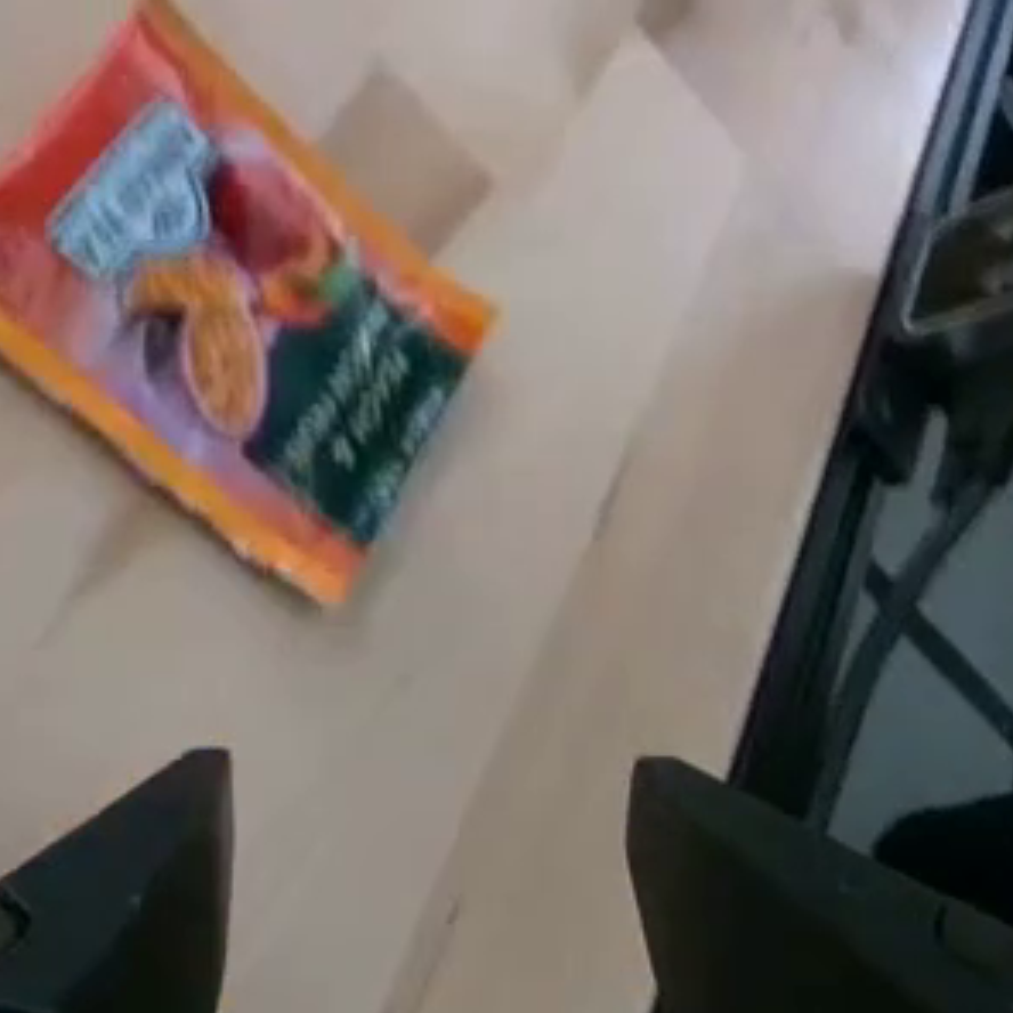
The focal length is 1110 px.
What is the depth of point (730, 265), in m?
0.24
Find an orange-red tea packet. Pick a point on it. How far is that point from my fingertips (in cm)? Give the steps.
Where the fingertips would meet: pixel (456, 812), depth ~ 11.0 cm
Orange-red tea packet: pixel (165, 261), depth ~ 16.0 cm
Ahead = object depth - fingertip depth = 16.0 - 11.0 = 5.0 cm
Right of the fingertips ~ -3.7 cm
Down from the fingertips ~ -7.1 cm
Straight-line distance = sqrt(ahead**2 + right**2 + down**2) = sqrt(5.0**2 + (-3.7)**2 + (-7.1)**2) = 9.4 cm
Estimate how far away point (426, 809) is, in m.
0.17
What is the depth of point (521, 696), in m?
0.19
